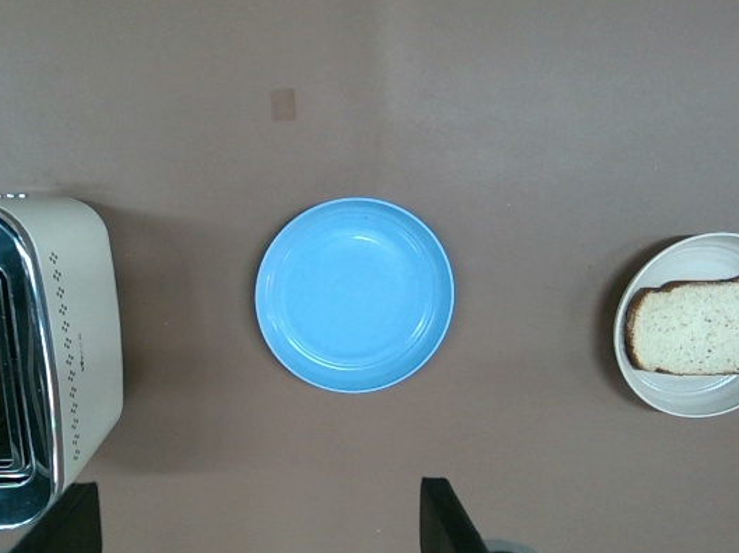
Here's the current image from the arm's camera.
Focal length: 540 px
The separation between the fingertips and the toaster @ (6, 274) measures 0.284 m.
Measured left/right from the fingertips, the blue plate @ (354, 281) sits 0.067 m right.
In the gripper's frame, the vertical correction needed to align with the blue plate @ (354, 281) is 0.035 m up.
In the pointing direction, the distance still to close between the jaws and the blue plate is 0.390 m.
